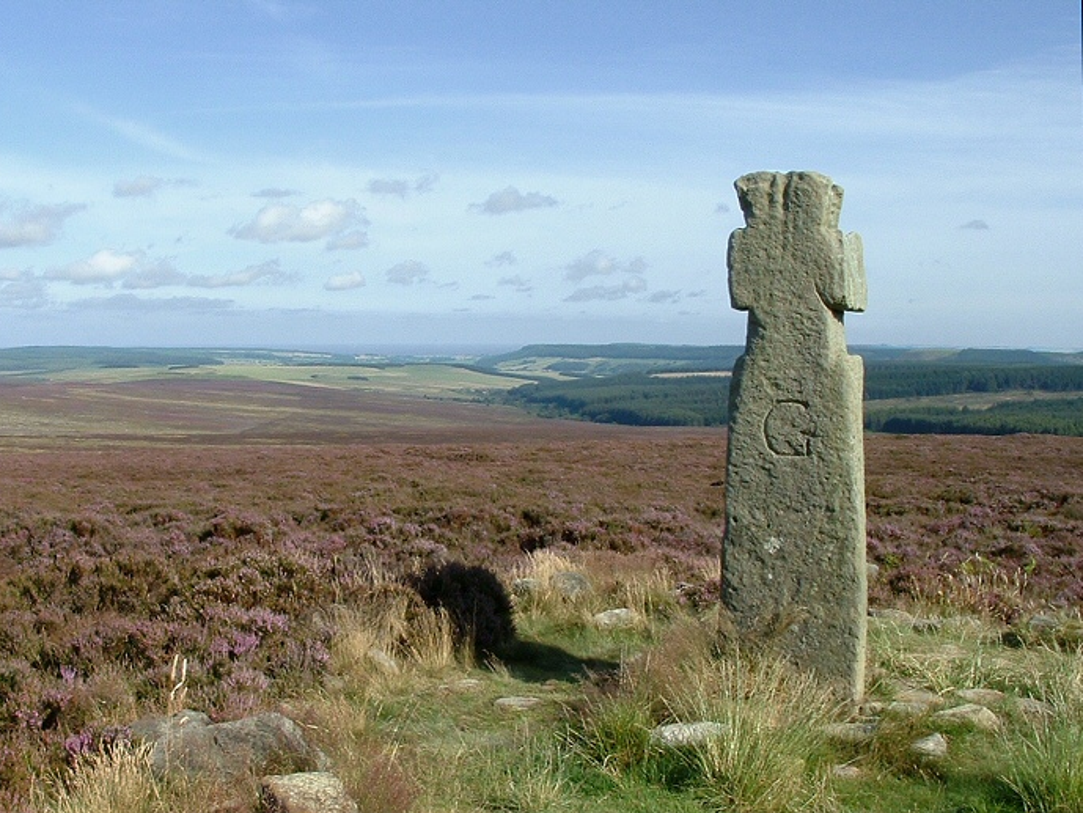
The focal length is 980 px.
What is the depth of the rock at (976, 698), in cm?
647.7
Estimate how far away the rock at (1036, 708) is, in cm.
604.3
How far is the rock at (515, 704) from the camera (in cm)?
666.0
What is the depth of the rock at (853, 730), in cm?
564.5
